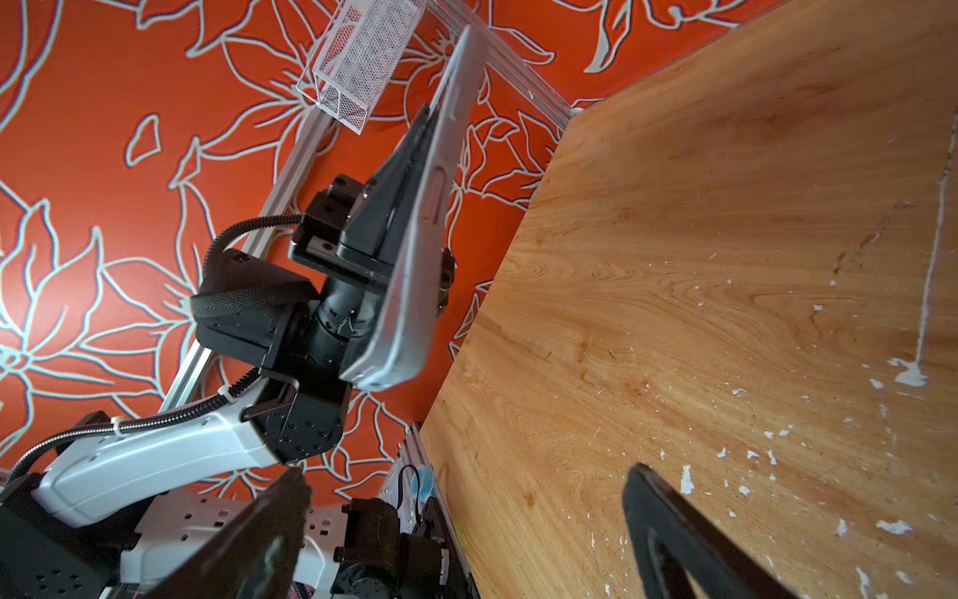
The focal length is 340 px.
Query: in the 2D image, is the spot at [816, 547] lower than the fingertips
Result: Yes.
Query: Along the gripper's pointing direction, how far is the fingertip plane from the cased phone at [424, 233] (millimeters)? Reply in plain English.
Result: 35 mm in the pointing direction.
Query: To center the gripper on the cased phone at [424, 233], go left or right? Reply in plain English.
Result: Confirmed: left.
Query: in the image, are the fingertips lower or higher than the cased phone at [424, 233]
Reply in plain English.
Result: In the image, the fingertips appear lower than the cased phone at [424, 233].
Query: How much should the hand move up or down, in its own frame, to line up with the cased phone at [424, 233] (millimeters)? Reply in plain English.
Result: Looks like 57 mm up.
